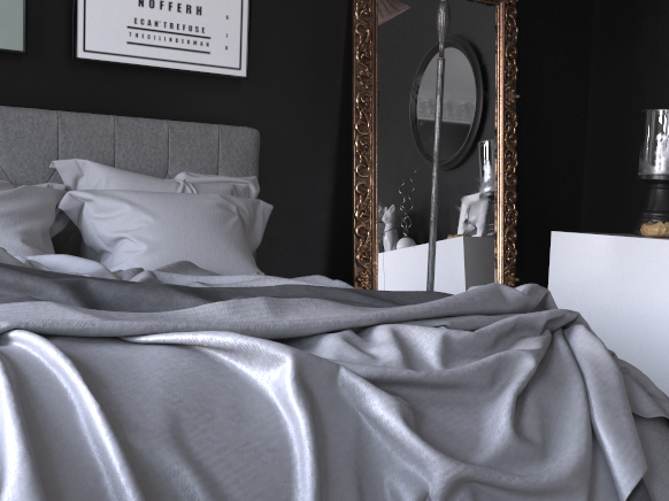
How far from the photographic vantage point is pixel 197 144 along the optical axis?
458 centimetres

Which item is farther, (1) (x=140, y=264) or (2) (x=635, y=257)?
(2) (x=635, y=257)

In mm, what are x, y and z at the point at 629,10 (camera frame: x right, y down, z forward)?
(1608, -1309, 5522)

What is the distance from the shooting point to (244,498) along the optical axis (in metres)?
1.89

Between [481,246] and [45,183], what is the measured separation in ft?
7.35

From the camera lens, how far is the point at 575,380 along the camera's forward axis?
236cm

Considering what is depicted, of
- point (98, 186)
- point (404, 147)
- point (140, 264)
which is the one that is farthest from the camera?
point (404, 147)

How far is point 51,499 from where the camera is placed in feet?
5.70

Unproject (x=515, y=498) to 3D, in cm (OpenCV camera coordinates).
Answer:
(39, 53, 213)

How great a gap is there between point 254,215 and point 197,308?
194 centimetres

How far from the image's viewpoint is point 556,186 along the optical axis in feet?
18.8

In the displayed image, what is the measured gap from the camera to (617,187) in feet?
18.3

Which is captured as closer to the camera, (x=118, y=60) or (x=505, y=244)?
(x=118, y=60)

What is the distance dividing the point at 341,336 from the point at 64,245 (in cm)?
228

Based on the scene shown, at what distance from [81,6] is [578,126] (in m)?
2.81

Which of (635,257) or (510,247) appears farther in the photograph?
(510,247)

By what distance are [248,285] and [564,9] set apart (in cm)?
329

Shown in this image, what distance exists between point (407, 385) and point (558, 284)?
9.72ft

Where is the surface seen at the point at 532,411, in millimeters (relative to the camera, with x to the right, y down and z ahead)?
(448, 365, 2265)

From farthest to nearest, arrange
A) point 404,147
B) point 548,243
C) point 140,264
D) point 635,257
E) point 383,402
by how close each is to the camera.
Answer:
point 548,243 → point 404,147 → point 635,257 → point 140,264 → point 383,402

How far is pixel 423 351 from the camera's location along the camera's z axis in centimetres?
236

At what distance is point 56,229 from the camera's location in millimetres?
4035

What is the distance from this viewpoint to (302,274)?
5.04 meters
